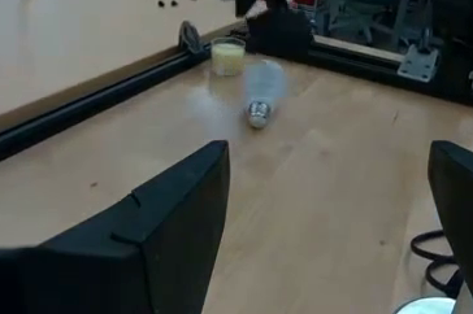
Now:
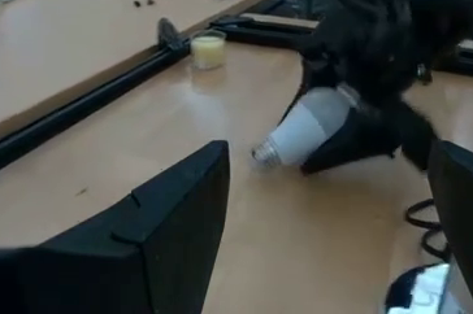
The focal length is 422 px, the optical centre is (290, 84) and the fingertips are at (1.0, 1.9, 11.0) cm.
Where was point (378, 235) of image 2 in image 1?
[383, 259]
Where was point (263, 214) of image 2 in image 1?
[269, 230]
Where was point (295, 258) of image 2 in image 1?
[299, 277]
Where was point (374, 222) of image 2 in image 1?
[379, 247]
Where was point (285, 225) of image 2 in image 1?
[290, 243]
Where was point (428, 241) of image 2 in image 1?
[432, 274]
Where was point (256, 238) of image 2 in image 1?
[263, 253]
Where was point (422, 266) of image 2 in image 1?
[427, 296]
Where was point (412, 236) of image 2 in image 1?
[417, 266]
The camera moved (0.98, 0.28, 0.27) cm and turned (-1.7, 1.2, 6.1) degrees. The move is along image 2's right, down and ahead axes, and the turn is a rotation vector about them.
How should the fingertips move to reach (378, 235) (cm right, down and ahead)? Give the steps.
In image 1: (383, 259)
Lens distortion: small
With the camera's turn undone = (383, 259) rotated by (1.7, -1.2, -6.1) degrees = (390, 234)
Shift in x = 390 - 378 = 12 px
Pixels from centre = 390 - 290 = 100 px
Depth = (focal length * move right - pixels from centre * move ahead) / shift = (422 * 0.98 - 100 * 0.27) / 12 = (413.56 - 27) / 12 = 386.56 / 12 = 32.2 cm
Right of the camera = (x - centre x) * depth / focal length = (378 - 290) * 32.2 / 422 = 6.7 cm
Down from the camera = (y - centre y) * depth / focal length = (235 - 84) * 32.2 / 422 = 11.5 cm
From the fingertips = (right, down, depth) - fingertips = (6.7, 11.5, 32.2) - (1.0, 1.9, 11.0) = (5.7, 9.6, 21.2) cm
Between the fingers? no
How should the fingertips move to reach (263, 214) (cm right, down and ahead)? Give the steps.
In image 1: (269, 230)
Lens distortion: small
With the camera's turn undone = (269, 230) rotated by (1.7, -1.2, -6.1) degrees = (275, 218)
Shift in x = 275 - 263 = 12 px
Pixels from centre = 275 - 290 = -15 px
Depth = (focal length * move right - pixels from centre * move ahead) / shift = (422 * 0.98 - (-15) * 0.27) / 12 = (413.56 - (-4.05)) / 12 = 417.61 / 12 = 34.8 cm
Right of the camera = (x - centre x) * depth / focal length = (263 - 290) * 34.8 / 422 = -2.2 cm
Down from the camera = (y - centre y) * depth / focal length = (214 - 84) * 34.8 / 422 = 10.7 cm
From the fingertips = (right, down, depth) - fingertips = (-2.2, 10.7, 34.8) - (1.0, 1.9, 11.0) = (-3.2, 8.8, 23.8) cm
Between the fingers? no
